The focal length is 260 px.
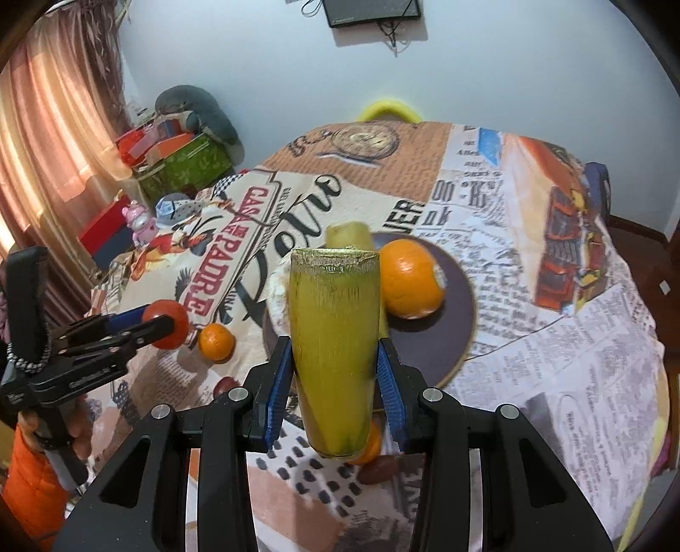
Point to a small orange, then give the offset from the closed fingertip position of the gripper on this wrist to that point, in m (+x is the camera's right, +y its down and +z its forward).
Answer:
(216, 342), offset (-0.111, 0.021, 0.100)

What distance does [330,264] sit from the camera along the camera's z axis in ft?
0.306

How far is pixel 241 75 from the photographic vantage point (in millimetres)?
1029

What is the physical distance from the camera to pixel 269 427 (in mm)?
67

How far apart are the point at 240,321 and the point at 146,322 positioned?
10.9cm

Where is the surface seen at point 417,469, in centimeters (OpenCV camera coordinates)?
(6.1, 13.4, 14.4)

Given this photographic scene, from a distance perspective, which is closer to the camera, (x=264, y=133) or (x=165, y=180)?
(x=165, y=180)

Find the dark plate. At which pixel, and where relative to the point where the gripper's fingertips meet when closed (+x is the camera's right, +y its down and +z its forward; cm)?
(450, 339), offset (9.3, 1.0, 6.3)

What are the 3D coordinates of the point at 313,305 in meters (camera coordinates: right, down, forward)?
(-0.007, 0.009, 0.097)

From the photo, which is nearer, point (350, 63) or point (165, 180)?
point (350, 63)

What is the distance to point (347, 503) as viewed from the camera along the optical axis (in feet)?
0.439

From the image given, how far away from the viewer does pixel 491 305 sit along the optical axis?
0.691ft

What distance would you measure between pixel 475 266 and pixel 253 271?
24.9cm

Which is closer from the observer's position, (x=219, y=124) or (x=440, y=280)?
(x=440, y=280)

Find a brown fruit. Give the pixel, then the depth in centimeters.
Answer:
[378,471], 14.0 centimeters

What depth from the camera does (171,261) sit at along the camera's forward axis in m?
0.329

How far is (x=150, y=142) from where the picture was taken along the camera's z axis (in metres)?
1.066

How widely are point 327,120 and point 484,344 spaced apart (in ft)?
4.294

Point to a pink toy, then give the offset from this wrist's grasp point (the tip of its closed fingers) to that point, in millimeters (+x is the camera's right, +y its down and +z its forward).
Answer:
(140, 221), offset (-671, -247, 598)

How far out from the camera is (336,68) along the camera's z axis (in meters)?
0.926

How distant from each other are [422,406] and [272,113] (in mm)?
1508
